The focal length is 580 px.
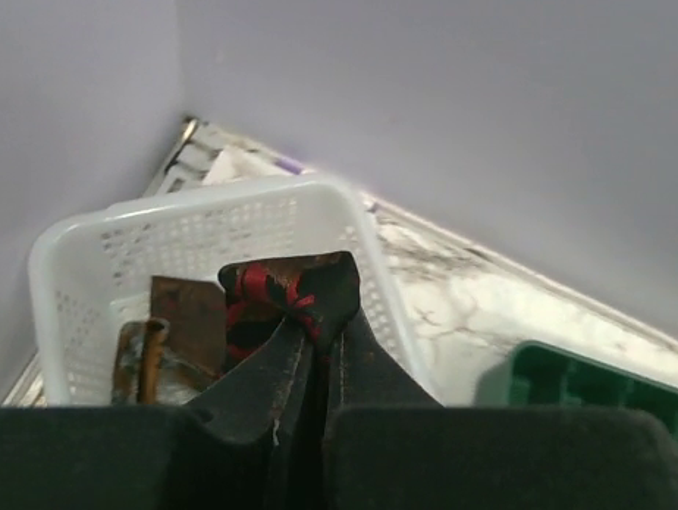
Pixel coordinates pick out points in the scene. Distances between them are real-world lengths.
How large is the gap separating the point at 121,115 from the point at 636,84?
390 mm

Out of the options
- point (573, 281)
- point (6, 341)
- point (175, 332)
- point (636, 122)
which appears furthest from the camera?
point (573, 281)

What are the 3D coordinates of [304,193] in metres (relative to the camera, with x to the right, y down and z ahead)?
(-0.030, -0.054, 0.501)

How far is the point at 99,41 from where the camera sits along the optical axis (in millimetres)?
381

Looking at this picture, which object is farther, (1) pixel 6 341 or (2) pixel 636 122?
(1) pixel 6 341

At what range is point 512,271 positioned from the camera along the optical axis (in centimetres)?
63.4

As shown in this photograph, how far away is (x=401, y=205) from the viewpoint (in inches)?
24.79

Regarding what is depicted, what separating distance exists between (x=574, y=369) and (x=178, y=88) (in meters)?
0.461

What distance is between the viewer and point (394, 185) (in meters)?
0.605

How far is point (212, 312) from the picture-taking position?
536 mm

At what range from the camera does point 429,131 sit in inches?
20.05

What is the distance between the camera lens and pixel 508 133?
1.552ft

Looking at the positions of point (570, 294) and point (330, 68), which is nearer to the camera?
point (330, 68)

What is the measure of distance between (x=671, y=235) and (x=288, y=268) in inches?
19.22

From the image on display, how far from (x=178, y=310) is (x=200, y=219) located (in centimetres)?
9.7

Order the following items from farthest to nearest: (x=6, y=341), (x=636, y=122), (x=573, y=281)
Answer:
(x=573, y=281) → (x=6, y=341) → (x=636, y=122)

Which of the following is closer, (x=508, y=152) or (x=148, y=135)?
(x=508, y=152)

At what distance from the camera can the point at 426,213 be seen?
62.5cm

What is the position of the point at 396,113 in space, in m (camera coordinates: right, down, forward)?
(0.052, -0.125, 0.506)

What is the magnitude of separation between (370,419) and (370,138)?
1.754 feet

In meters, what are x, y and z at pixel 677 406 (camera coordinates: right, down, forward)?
(0.318, 0.142, 0.531)

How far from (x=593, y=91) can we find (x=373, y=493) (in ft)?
1.426

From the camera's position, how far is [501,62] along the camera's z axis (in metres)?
0.413
